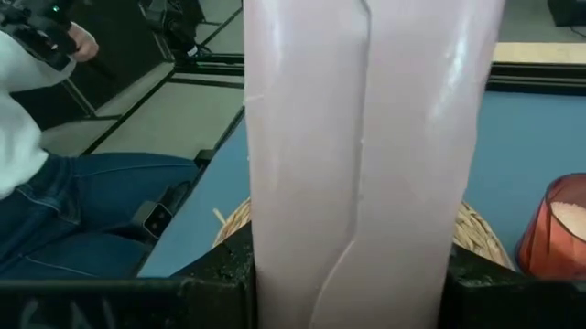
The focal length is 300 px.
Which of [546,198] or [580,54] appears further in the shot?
[580,54]

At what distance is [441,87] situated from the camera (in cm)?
5.4

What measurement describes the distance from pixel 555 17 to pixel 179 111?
2.767m

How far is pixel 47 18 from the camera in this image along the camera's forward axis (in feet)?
1.621

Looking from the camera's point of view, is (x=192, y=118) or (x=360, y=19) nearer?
(x=360, y=19)

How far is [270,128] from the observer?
60 millimetres

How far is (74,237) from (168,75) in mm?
2145

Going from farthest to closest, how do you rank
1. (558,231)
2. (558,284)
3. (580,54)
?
(580,54) > (558,231) > (558,284)

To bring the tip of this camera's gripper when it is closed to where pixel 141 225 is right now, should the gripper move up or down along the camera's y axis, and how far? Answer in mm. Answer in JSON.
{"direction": "down", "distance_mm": 65}

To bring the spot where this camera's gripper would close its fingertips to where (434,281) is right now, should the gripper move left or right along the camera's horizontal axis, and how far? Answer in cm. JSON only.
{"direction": "right", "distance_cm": 1.9}

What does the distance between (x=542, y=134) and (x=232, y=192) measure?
19.77 inches

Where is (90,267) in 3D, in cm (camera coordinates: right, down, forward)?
(-37.3, 18.6, 53.2)

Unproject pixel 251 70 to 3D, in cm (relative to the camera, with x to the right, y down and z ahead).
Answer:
(-0.9, -1.9, 6.0)

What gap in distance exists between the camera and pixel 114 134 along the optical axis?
198.2 cm

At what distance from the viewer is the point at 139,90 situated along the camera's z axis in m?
2.334

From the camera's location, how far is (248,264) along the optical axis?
0.210ft

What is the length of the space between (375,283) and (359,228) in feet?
0.046

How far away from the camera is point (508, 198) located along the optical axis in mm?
397

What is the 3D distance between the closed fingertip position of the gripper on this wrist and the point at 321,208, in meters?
0.049

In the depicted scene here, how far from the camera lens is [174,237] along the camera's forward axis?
17.25 inches

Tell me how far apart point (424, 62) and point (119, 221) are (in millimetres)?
721

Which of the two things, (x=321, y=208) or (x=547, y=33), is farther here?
(x=547, y=33)

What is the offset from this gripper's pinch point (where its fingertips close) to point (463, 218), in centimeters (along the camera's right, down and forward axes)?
(20.9, 5.0, 27.1)

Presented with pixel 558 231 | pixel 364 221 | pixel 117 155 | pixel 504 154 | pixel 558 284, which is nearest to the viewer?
pixel 558 284

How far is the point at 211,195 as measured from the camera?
483 millimetres

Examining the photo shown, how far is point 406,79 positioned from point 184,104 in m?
2.232

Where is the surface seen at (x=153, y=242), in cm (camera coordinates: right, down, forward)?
(-21.0, 11.5, 43.6)
